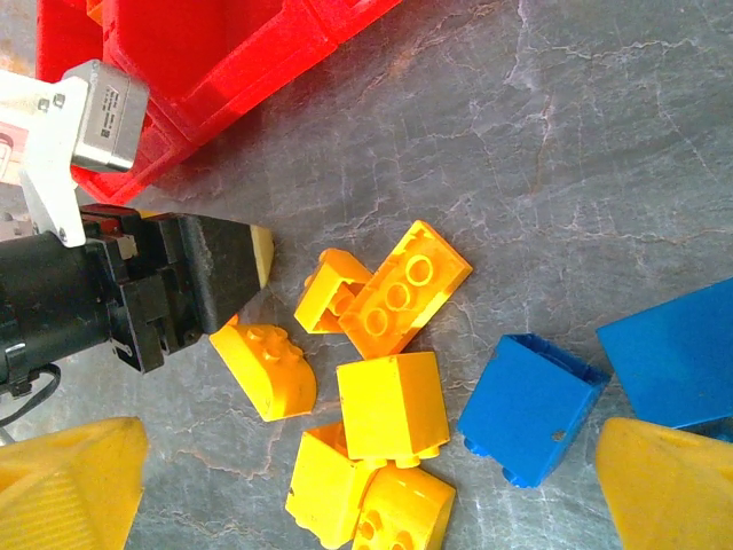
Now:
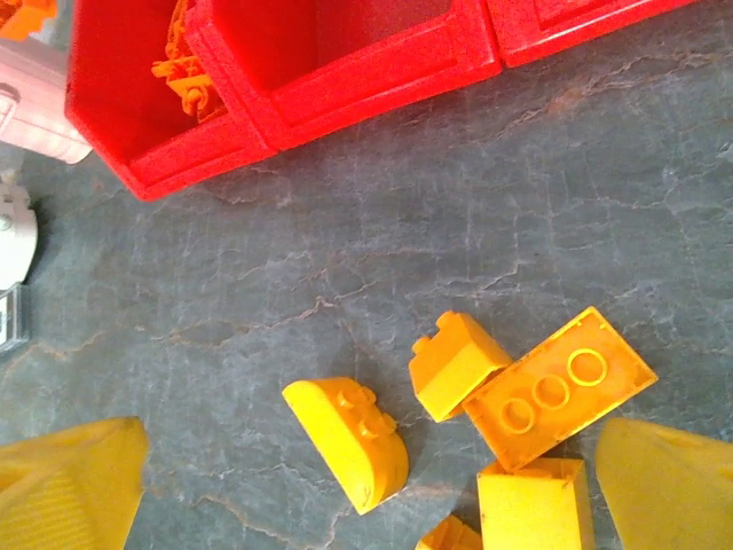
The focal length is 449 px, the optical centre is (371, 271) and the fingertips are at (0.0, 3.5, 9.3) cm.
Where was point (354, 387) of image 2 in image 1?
[268, 328]
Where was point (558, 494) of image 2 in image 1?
[387, 368]
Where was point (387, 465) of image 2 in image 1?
[288, 382]
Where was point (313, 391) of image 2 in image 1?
[229, 331]
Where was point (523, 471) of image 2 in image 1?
[372, 359]
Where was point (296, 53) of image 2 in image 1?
[204, 57]
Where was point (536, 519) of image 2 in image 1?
[376, 392]
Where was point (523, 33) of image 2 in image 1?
[338, 13]
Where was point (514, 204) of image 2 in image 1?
[372, 154]
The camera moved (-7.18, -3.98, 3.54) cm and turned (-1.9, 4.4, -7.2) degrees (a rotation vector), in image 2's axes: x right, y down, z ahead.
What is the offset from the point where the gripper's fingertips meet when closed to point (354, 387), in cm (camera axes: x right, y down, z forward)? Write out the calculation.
Same point in image 1: (268, 328)
Lens distortion: small
Without the rotation = (268, 328) rotated by (1.9, -4.4, 7.2) degrees = (226, 298)
Parallax in x = 226 - 354 = -128 px
Pixels from centre = 226 - 371 = -145 px
Depth = (focal length * move right - pixels from centre * move ahead) / parallax = (449 * (-7.18) - (-145) * 3.54) / (-128) = (-3223.82 - (-513.3)) / (-128) = -2710.52 / (-128) = 21.2 cm
Right of the camera = (x - centre x) * depth / focal length = (354 - 371) * 21.2 / 449 = -0.8 cm
Down from the camera = (y - centre y) * depth / focal length = (387 - 271) * 21.2 / 449 = 5.5 cm
Offset = (right, down, depth) - fingertips = (-0.8, 5.5, 21.2) - (0.0, 3.5, 9.3) = (-0.8, 2.0, 11.9) cm
Between the fingers? no
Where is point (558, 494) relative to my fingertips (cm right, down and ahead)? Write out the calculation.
Same point in image 1: (387, 368)
Lens distortion: small
Without the rotation = (387, 368) rotated by (1.9, -4.4, 7.2) degrees = (341, 352)
Parallax in x = 341 - 558 = -217 px
Pixels from centre = 341 - 371 = -30 px
Depth = (focal length * move right - pixels from centre * move ahead) / parallax = (449 * (-7.18) - (-30) * 3.54) / (-217) = (-3223.82 - (-106.2)) / (-217) = -3117.62 / (-217) = 14.4 cm
Right of the camera = (x - centre x) * depth / focal length = (558 - 371) * 14.4 / 449 = 6.0 cm
Down from the camera = (y - centre y) * depth / focal length = (494 - 271) * 14.4 / 449 = 7.2 cm
Offset = (right, down, depth) - fingertips = (6.0, 7.2, 14.4) - (0.0, 3.5, 9.3) = (6.0, 3.7, 5.1) cm
Between the fingers? no
